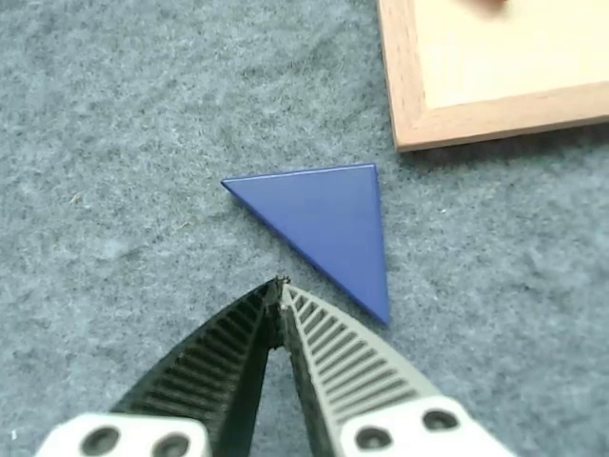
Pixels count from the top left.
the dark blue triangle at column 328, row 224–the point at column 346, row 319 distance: 3.0 cm
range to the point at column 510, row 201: 12.4 cm
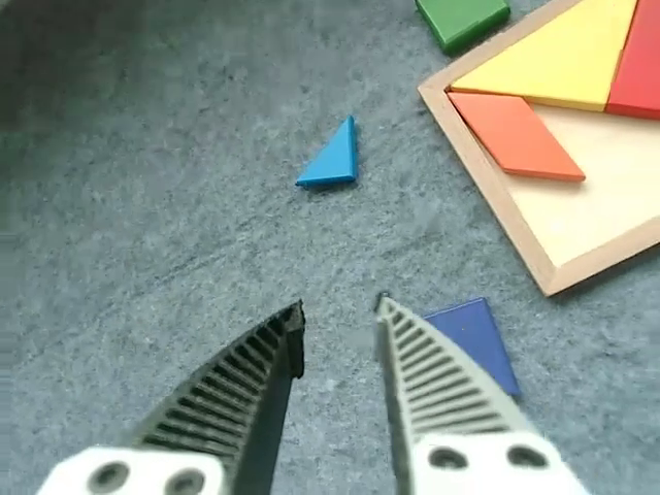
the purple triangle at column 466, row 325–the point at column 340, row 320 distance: 6.5 cm
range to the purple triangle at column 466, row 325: 21.2 cm
